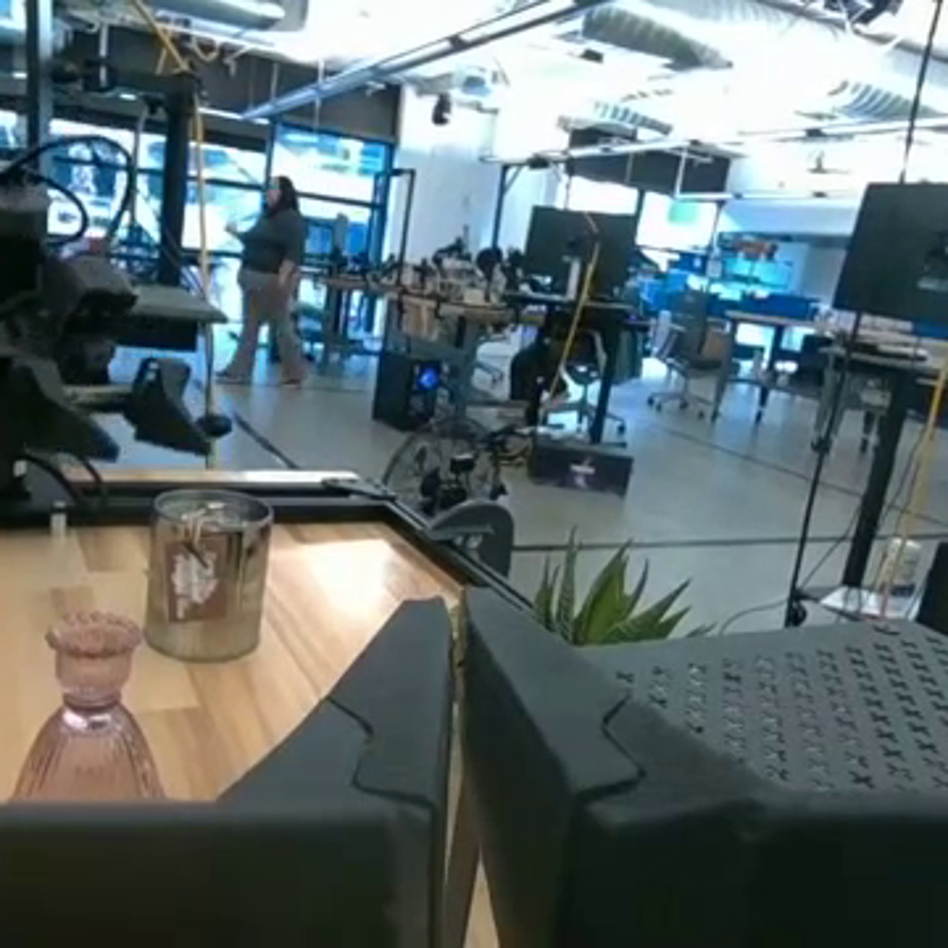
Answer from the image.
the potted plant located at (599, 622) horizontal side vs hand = right
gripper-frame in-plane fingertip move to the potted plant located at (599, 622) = right 96 millimeters and down 155 millimeters
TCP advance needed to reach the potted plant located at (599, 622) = 268 millimeters
